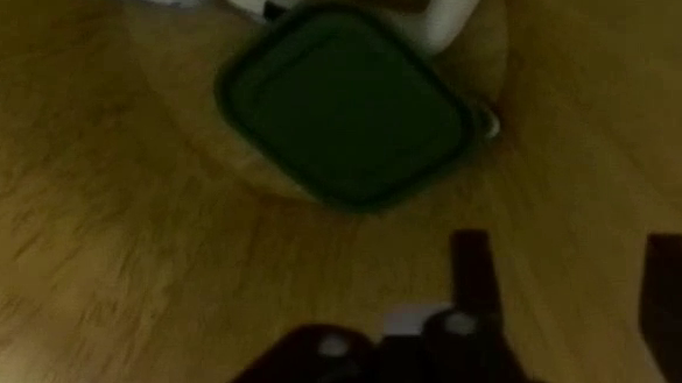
Can you estimate how wide the green lid at (x=351, y=106) actually is in cm? Answer: 8.9cm
Guess how far the large brown bowl at (x=5, y=331) is from the lens. Measure in cm. Answer: 31.2cm
